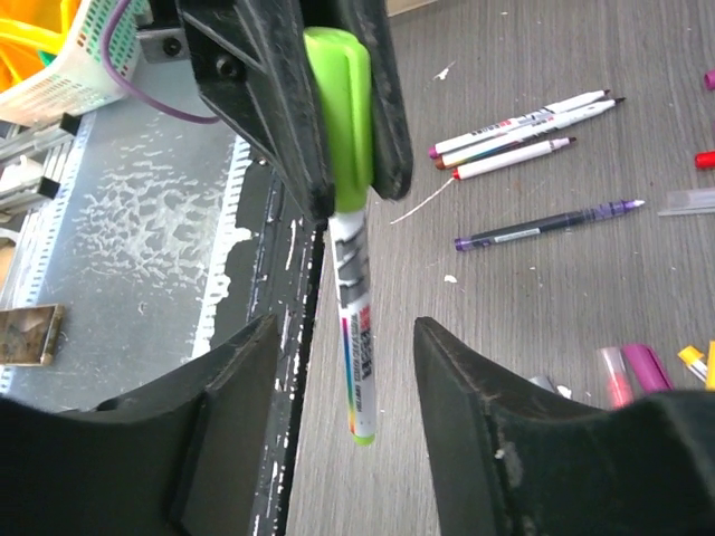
Estimate how far from the lens the green cap @ column 340, row 113 is. Tell me briefly.

0.096 meters or so.

Checking: how far is the green cap @ column 340, row 113 from the barrel @ column 355, row 335? Tell me briefly.

Just about 0.060 meters.

dist the spot at column 198, row 318 to the spot at column 448, row 182? Tell me briefly.

Just about 0.273 meters.

I need to know: is the barrel @ column 355, row 335 over 0.2 meters from the camera? Yes or no?

no

In this picture, how far from the camera is the spot at column 227, row 367? Tell me briefly.

0.095 meters from the camera.

